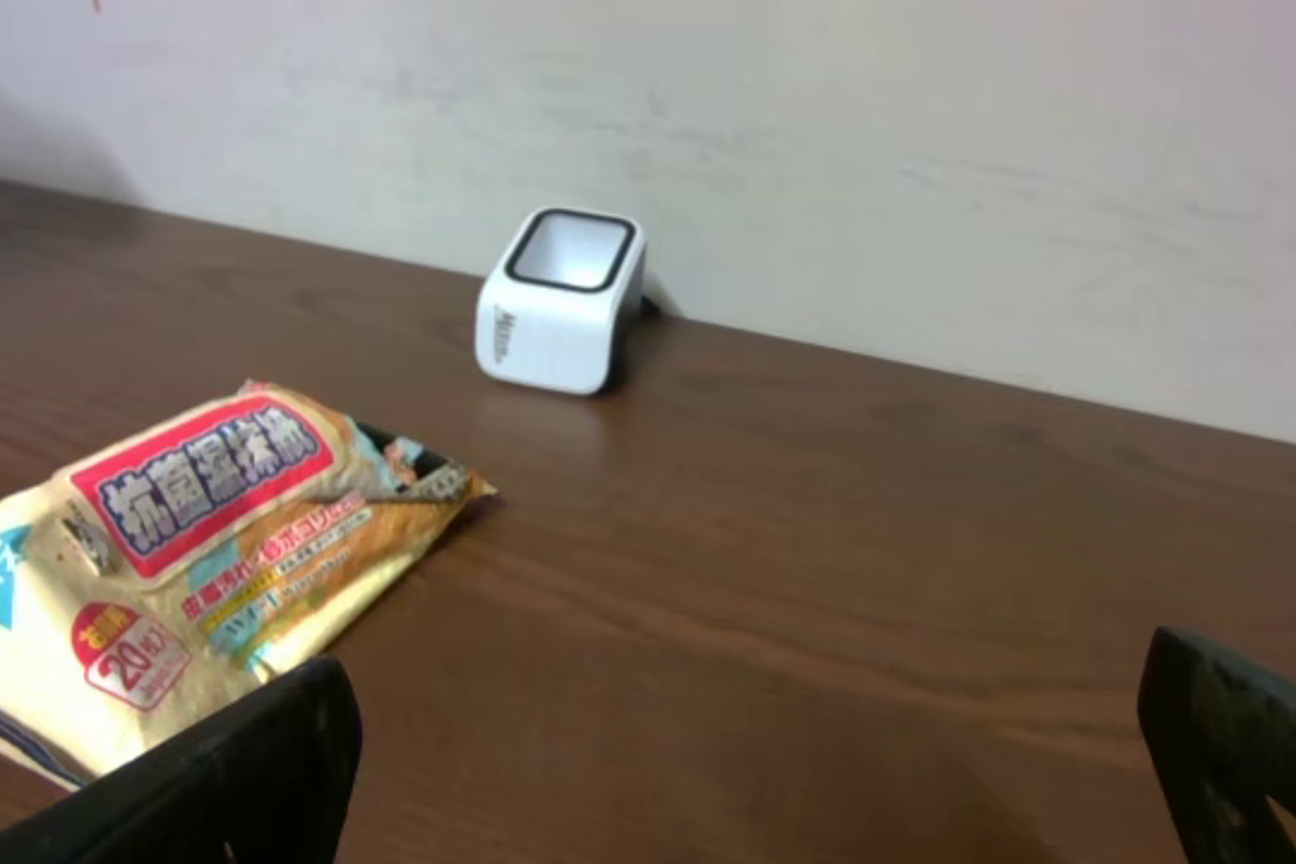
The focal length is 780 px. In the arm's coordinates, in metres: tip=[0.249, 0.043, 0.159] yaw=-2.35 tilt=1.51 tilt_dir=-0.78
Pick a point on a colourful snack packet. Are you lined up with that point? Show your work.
Colourful snack packet: pixel (198, 565)
Where the gripper would land if it went straight down: below the image
Offset right in the image: about -0.172 m
Offset up in the image: about 0.141 m
Image right, in the arm's axes = (cos(yaw), sin(yaw)) = (cos(-2.35), sin(-2.35)) = (-0.703, -0.711)
Image up, in the arm's axes = (-sin(yaw), cos(yaw)) = (0.711, -0.703)
Move = offset right * image right + offset up * image up = -0.172 * (-0.703, -0.711) + 0.141 * (0.711, -0.703) = (0.221, 0.023) m
New position = tip + move = (0.249, 0.043) + (0.221, 0.023) = (0.470, 0.066) m
Distance to move = sqrt(0.221^2 + 0.023^2) = 0.222 m
Lined up (within 0.02 m)? 0.222 >= 0.02, so no
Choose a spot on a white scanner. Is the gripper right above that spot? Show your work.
White scanner: pixel (560, 303)
Where the gripper would land if it went straight down: below the image
Offset right in the image: about -0.096 m
Offset up in the image: about 0.382 m
Image right, in the arm's axes = (cos(yaw), sin(yaw)) = (cos(-2.35), sin(-2.35)) = (-0.703, -0.711)
Image up, in the arm's axes = (-sin(yaw), cos(yaw)) = (0.711, -0.703)
Move = offset right * image right + offset up * image up = -0.096 * (-0.703, -0.711) + 0.382 * (0.711, -0.703) = (0.339, -0.200) m
New position = tip + move = (0.249, 0.043) + (0.339, -0.200) = (0.588, -0.157) m
Distance to move = sqrt(0.339^2 + (-0.200)^2) = 0.394 m
Lined up (within 0.02 m)? 0.394 >= 0.02, so no
